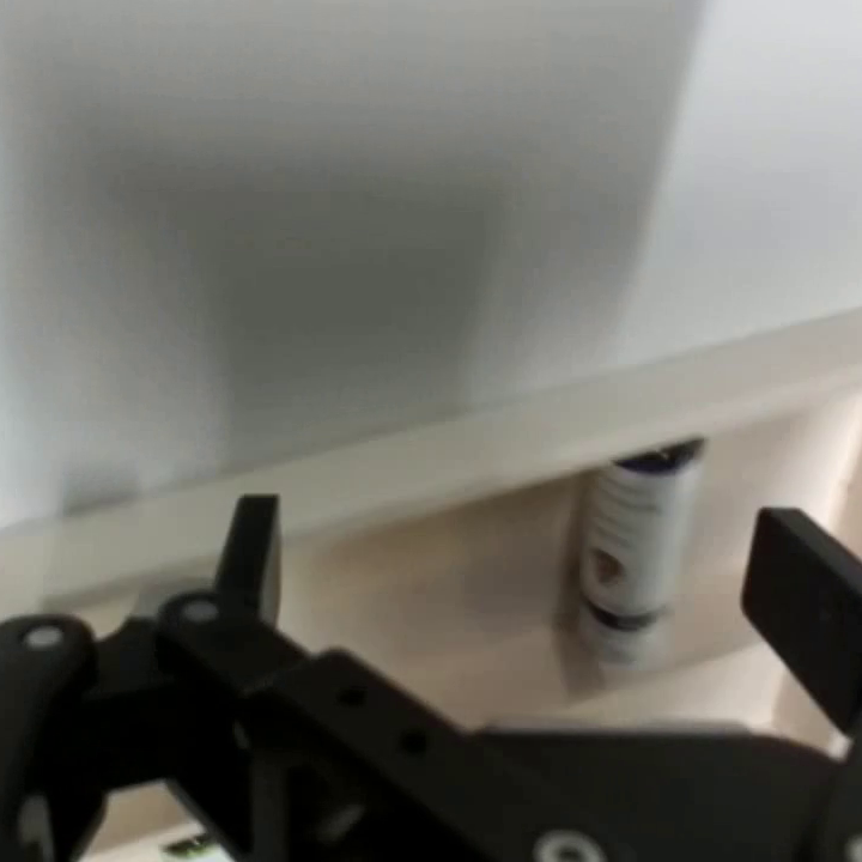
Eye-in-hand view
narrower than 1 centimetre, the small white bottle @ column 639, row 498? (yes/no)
No
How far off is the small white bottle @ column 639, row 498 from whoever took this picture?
20.4 centimetres
